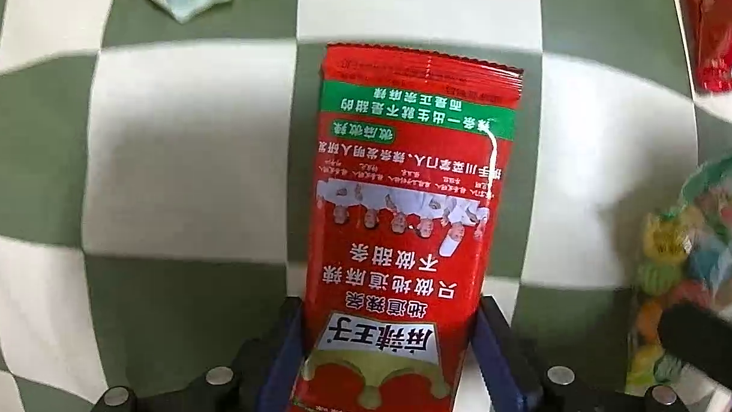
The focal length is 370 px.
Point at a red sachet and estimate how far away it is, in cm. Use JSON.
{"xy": [416, 131], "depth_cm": 9.3}
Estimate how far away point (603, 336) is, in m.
0.113
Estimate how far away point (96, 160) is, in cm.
9.5
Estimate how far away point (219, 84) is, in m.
0.099
